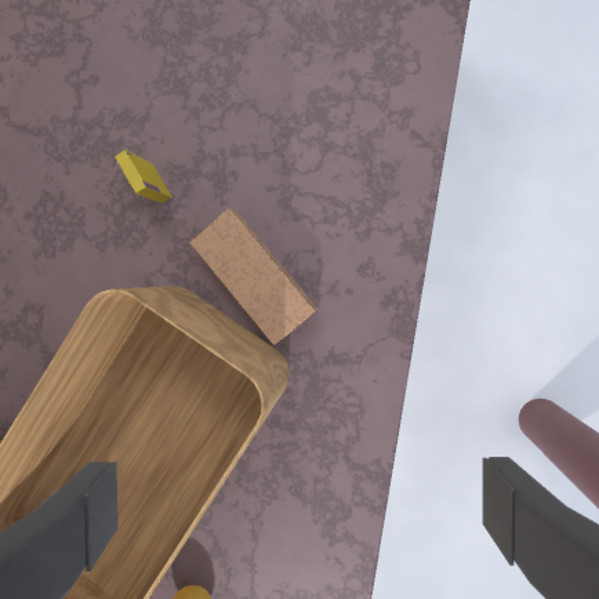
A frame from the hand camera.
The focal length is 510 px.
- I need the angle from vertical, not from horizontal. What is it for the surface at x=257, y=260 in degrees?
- About 90 deg
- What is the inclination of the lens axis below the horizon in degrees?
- About 82 deg
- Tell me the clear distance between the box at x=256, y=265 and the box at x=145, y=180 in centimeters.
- About 5.3 cm
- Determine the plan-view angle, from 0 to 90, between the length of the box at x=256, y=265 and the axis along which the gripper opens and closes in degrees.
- About 50 deg
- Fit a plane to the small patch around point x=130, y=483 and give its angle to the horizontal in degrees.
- About 0 deg
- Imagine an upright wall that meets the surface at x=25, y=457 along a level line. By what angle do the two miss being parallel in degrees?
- About 0 deg
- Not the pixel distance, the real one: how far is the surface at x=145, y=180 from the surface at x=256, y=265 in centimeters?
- About 12.2 cm
